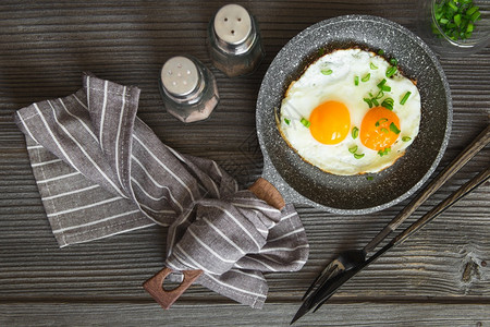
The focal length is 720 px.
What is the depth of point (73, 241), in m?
0.744
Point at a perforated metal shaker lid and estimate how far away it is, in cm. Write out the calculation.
Position in the image: (232, 24)
Edge pixels: (230, 4), (235, 45)
Size in the image = sqrt((235 - 230)^2 + (45 - 4)^2) = 41 px
Actual size ≈ 3.8 cm
Depth = focal length * actual size / size in the image = 720 * 3.8 / 41 = 66.7 cm
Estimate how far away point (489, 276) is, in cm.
76.6
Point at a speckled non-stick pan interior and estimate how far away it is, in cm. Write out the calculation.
Position in the image: (355, 185)
Edge pixels: (311, 203), (401, 26)
Size in the image = sqrt((401 - 311)^2 + (203 - 26)^2) = 199 px
Actual size ≈ 20.1 cm
Depth = focal length * actual size / size in the image = 720 * 20.1 / 199 = 72.7 cm
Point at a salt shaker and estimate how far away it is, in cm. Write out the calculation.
Position in the image: (234, 40)
Edge pixels: (228, 4), (241, 74)
Size in the image = sqrt((241 - 228)^2 + (74 - 4)^2) = 71 px
Actual size ≈ 6.6 cm
Depth = focal length * actual size / size in the image = 720 * 6.6 / 71 = 66.9 cm
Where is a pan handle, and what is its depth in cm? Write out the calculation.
Position in the image: (193, 275)
Edge pixels: (155, 299), (274, 188)
Size in the image = sqrt((274 - 155)^2 + (299 - 188)^2) = 163 px
Actual size ≈ 15.9 cm
Depth = focal length * actual size / size in the image = 720 * 15.9 / 163 = 70.2 cm
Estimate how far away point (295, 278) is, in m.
0.755
